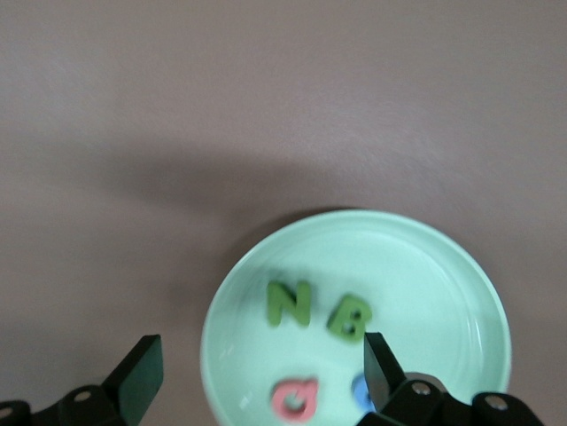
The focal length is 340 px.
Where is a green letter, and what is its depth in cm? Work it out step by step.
Pixel: (282, 299)
Edge pixels: (267, 303), (309, 303)
Apparent span = 309 - 267 = 42 px
True span: about 2.8 cm
Distance from the camera = focal length * true span / apparent span = 340 * 2.8 / 42 = 22.7 cm
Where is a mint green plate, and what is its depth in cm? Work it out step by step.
Pixel: (438, 312)
Edge pixels: (202, 345), (494, 289)
Apparent span = sqrt((494 - 202)^2 + (345 - 289)^2) = 297 px
True span: about 18.8 cm
Distance from the camera = focal length * true span / apparent span = 340 * 18.8 / 297 = 21.5 cm
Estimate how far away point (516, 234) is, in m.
0.228
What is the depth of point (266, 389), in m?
0.247
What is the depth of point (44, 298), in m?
0.249
